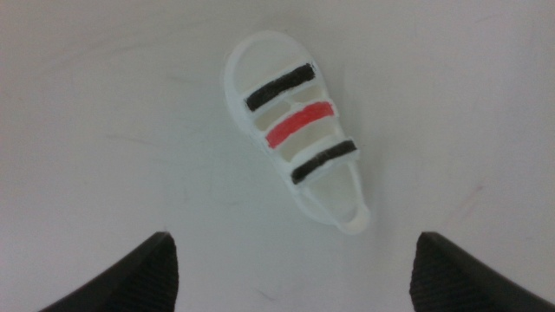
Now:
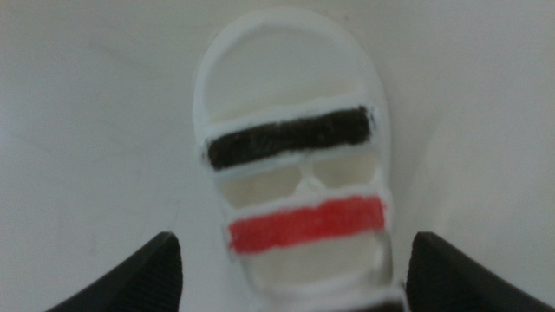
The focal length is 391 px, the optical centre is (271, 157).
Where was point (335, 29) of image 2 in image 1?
[283, 36]
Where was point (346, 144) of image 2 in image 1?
[306, 81]
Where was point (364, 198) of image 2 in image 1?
[321, 102]
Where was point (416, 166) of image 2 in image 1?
[342, 95]
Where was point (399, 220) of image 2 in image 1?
[344, 127]
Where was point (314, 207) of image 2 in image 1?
[301, 110]
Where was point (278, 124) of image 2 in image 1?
[274, 80]
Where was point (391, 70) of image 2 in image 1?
[314, 49]
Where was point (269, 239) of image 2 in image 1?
[287, 132]
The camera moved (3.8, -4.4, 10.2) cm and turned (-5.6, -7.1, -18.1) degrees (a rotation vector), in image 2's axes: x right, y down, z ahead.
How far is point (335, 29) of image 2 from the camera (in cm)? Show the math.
Same point in image 1: (283, 36)
Lens distortion: small
With the camera's turn undone = (283, 36) rotated by (5.6, 7.1, 18.1) degrees = (378, 9)
Shift in x = 378 - 335 = 43 px
Pixels from centre = 378 - 271 = 107 px
Depth = (focal length × move right - pixels from centre × move ahead) / shift = (391 × 3.8 - 107 × 10.2) / 43 = (1485.8 - 1091.4) / 43 = 394.4 / 43 = 9.2 cm
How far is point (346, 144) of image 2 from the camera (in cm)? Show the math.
Same point in image 1: (306, 81)
Lens distortion: small
With the camera's turn undone = (306, 81) rotated by (5.6, 7.1, 18.1) degrees = (386, 62)
Shift in y = 62 - 144 = -82 px
Pixels from centre = 62 - 157 = -95 px
Depth = (focal length × move down - pixels from centre × move ahead) / shift = (391 × (-4.4) - (-95) × 10.2) / (-82) = (-1720.4 - (-969)) / (-82) = -751.4 / (-82) = 9.2 cm
